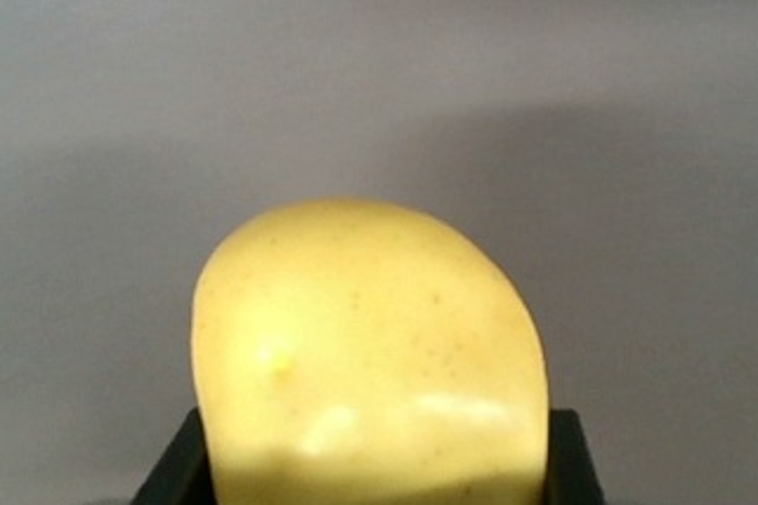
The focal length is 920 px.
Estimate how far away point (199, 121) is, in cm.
23.1
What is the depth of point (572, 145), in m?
0.24
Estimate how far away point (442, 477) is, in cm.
12.5
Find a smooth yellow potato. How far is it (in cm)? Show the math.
Position in the image: (369, 362)
Edge pixels: (208, 451), (546, 451)
Apparent size = 546 - 208 = 338 px
Real size ~ 4.9 cm
Depth = focal length * real size / apparent size = 920 * 4.9 / 338 = 13.3 cm
